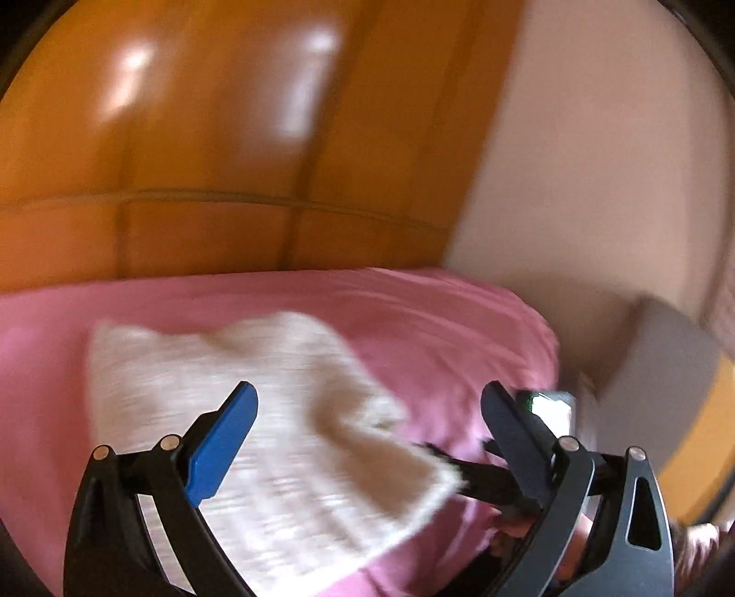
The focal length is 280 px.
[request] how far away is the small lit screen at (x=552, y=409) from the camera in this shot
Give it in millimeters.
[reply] 192 mm
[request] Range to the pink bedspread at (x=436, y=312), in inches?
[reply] 24.2 in
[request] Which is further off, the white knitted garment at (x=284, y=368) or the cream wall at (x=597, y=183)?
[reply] The cream wall
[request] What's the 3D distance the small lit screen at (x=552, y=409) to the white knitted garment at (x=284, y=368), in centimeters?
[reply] 22.9 cm
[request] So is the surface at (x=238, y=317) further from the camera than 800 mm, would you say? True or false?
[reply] False
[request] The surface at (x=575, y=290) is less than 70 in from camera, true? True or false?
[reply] True
